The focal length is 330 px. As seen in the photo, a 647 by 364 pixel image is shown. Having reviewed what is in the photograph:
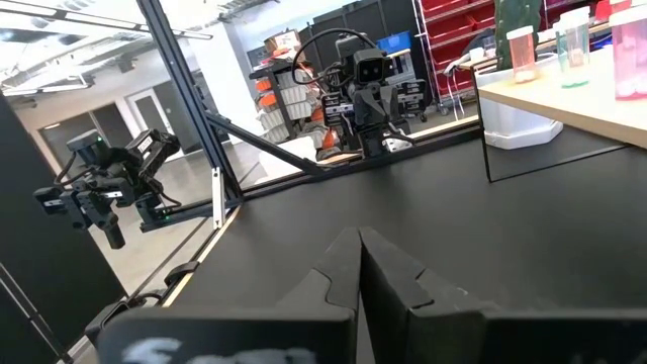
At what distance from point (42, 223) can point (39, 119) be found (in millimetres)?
3382

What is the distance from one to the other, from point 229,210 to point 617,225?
0.709 m

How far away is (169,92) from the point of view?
15.895 feet

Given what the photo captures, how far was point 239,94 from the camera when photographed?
5123mm

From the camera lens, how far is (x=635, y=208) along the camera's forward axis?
34.6 centimetres

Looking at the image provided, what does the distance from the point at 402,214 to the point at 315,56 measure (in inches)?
150.40

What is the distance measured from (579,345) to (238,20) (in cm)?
557.7

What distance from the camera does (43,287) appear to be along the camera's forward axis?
6.232ft

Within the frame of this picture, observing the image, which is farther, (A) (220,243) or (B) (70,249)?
(B) (70,249)

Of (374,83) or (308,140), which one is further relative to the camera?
(308,140)

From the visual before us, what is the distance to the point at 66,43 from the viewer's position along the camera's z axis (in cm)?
418.3

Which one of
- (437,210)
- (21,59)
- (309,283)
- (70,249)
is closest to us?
(309,283)

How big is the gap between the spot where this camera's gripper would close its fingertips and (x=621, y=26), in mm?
271

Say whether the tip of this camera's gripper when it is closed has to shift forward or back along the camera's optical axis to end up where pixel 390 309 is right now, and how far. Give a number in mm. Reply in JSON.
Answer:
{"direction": "back", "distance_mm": 40}

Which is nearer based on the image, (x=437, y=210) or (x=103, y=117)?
(x=437, y=210)

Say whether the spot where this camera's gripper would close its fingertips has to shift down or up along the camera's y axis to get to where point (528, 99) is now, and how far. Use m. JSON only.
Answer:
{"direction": "up", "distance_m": 0.104}

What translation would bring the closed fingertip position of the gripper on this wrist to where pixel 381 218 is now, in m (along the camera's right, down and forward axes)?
(0.078, 0.036, 0.397)

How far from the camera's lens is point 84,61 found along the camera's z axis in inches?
173.03

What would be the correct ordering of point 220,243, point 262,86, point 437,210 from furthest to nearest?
point 262,86 → point 220,243 → point 437,210

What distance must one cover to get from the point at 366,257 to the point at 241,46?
17.945 feet

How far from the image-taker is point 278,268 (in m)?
0.469

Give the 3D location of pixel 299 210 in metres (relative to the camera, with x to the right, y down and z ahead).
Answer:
(-0.049, 0.054, 0.646)

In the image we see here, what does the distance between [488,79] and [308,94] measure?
2.341 meters

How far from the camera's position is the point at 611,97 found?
0.856 ft

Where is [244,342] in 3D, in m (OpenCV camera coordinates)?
(-0.009, 0.017, 0.035)

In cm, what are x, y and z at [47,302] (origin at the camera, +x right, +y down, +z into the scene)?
(-163.3, 70.0, 189.5)

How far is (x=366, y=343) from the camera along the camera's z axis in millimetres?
298
